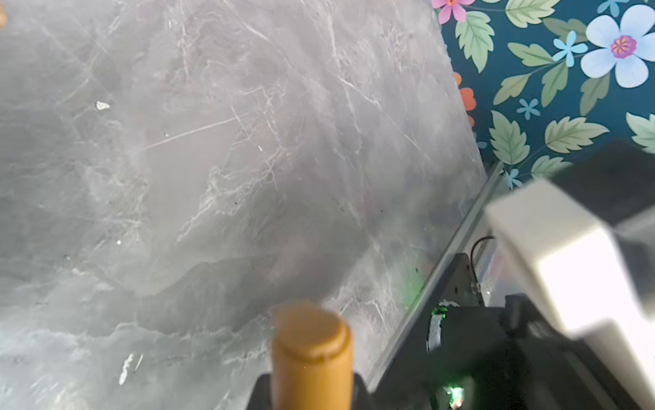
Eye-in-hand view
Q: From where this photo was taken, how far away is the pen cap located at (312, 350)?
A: approximately 64 millimeters
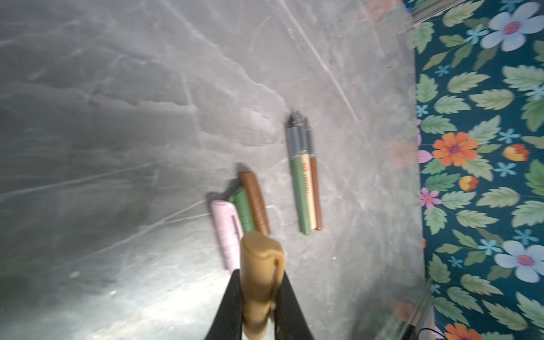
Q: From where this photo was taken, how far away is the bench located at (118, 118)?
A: approximately 113 millimeters
